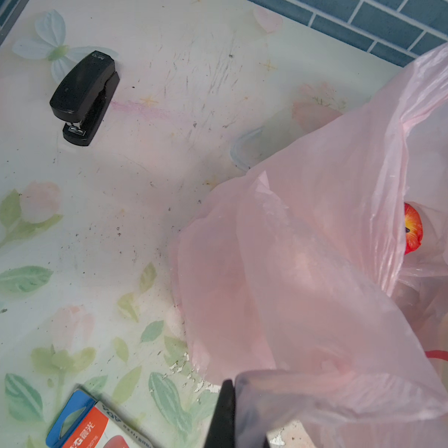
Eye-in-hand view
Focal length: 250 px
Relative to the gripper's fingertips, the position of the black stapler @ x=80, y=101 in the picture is higher.
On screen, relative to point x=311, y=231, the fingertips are lower.
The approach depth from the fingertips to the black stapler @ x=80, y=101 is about 24 centimetres.
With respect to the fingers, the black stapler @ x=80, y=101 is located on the left.
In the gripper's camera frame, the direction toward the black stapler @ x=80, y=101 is up.
